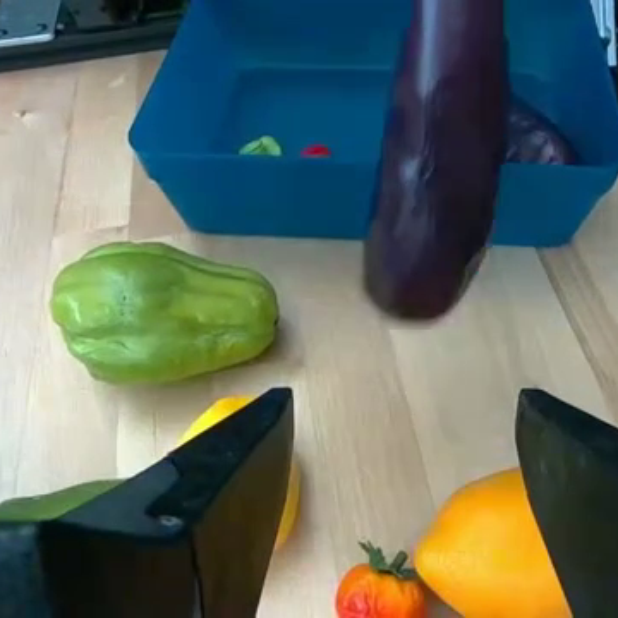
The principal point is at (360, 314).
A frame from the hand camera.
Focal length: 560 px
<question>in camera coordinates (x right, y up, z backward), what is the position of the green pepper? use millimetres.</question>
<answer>-87, 2, -246</answer>
